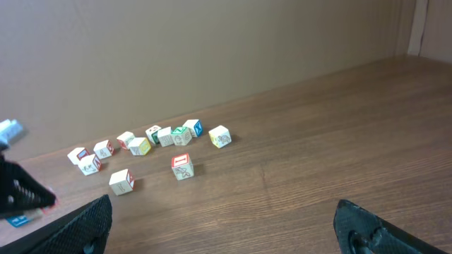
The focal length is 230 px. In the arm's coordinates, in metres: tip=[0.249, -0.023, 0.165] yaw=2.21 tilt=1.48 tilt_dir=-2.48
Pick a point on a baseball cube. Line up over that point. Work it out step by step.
Baseball cube: at (181, 161)
Spot straight below the gripper: below the picture
Error right in the picture ≈ -0.113 m
Error up in the picture ≈ 0.244 m
Picture right, in the arm's axes = (cos(yaw), sin(yaw)) = (cos(2.21), sin(2.21)) = (-0.597, 0.803)
Picture up, in the arm's axes = (-sin(yaw), cos(yaw)) = (-0.803, -0.597)
Move = error right × picture right + error up × picture up = -0.113 × (-0.597, 0.803) + 0.244 × (-0.803, -0.597) = (-0.128, -0.236) m
New position = tip + move = (0.249, -0.023) + (-0.128, -0.236) = (0.121, -0.259) m
Length of the move = √((-0.128)² + (-0.236)²) = 0.268 m
Lined up before moving (within 0.02 m)? 0.268 ≥ 0.02, so no
